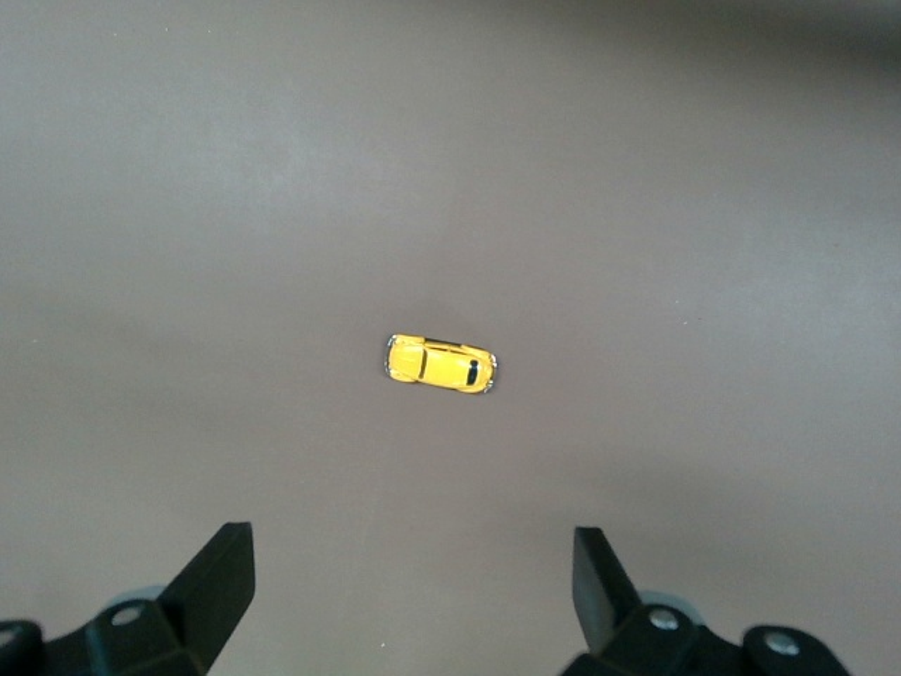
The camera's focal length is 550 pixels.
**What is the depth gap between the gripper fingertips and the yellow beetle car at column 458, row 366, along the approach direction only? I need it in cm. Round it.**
That'd be 37 centimetres.

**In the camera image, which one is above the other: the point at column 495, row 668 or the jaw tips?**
In the camera image, the jaw tips are above the point at column 495, row 668.

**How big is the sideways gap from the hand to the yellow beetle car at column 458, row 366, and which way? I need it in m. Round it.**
Roughly 0.02 metres to the right for the yellow beetle car at column 458, row 366.

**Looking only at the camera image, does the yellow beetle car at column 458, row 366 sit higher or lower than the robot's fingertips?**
The yellow beetle car at column 458, row 366 is higher in the camera image.

